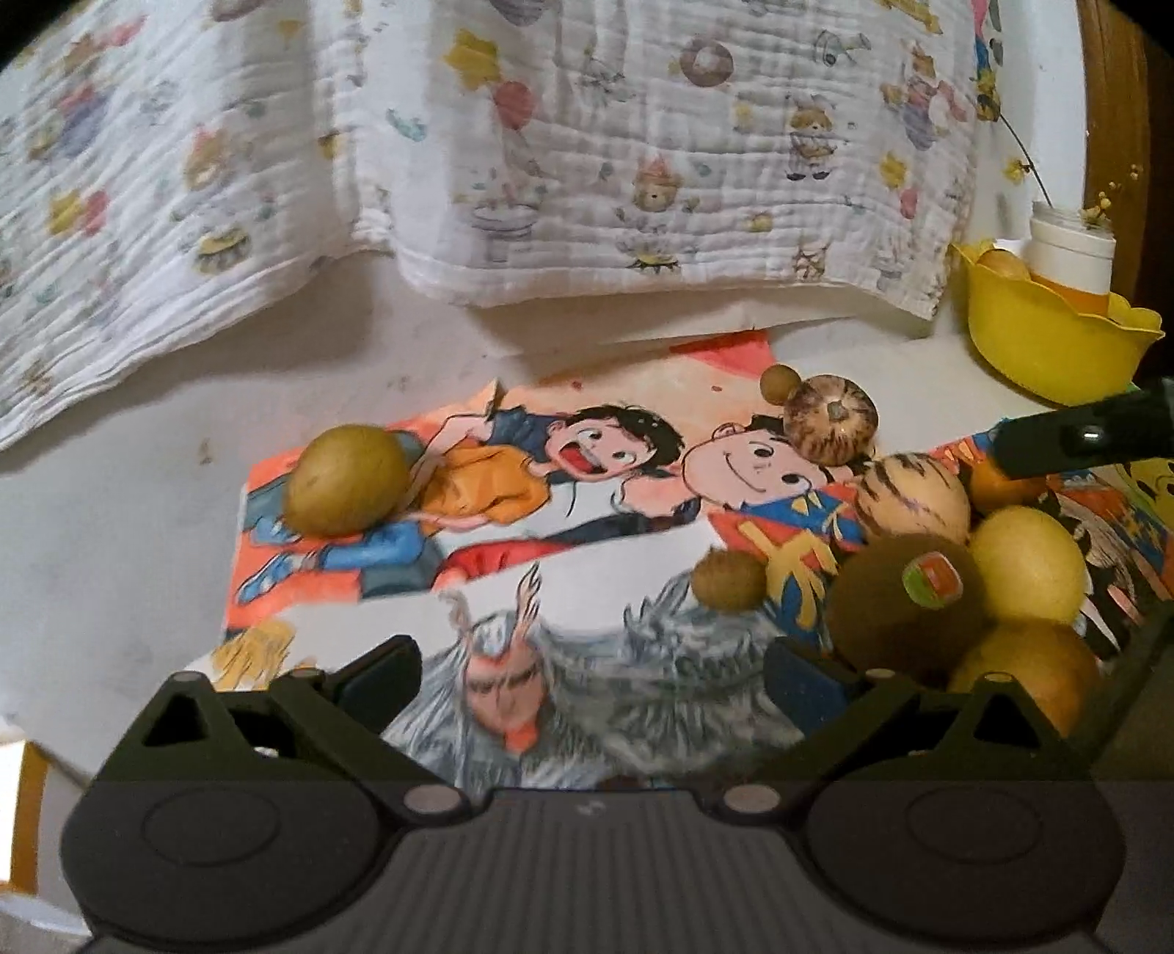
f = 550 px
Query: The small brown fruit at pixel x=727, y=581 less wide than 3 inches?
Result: Yep
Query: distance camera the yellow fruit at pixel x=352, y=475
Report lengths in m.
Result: 0.246
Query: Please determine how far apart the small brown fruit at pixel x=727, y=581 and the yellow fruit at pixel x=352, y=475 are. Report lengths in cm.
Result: 17.9
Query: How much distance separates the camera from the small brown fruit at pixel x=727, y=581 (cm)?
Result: 20.8
